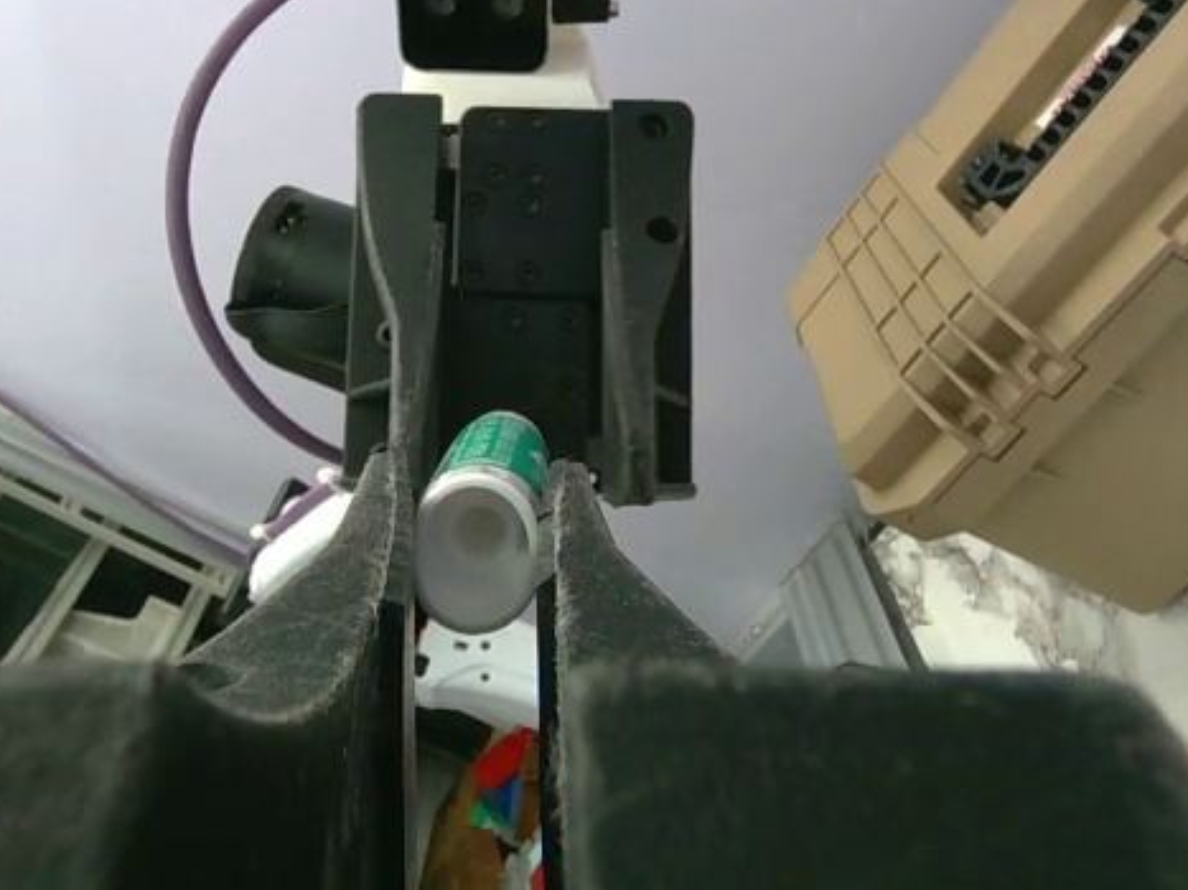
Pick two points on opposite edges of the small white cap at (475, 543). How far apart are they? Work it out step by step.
Real size ≈ 1.9 cm
Opposite edges: (475, 474), (475, 631)
Size in the image = 631 - 474 = 157 px
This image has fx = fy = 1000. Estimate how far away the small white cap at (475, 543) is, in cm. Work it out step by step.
Distance from the camera = focal length × real size / size in the image = 1000 × 1.9 / 157 = 12.1 cm
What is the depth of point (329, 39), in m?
0.719
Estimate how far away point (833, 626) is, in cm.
81.0
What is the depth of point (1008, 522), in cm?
50.5
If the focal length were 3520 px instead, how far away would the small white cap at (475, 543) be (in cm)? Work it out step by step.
Distance from the camera = focal length × real size / size in the image = 3520 × 1.9 / 157 = 42.6 cm
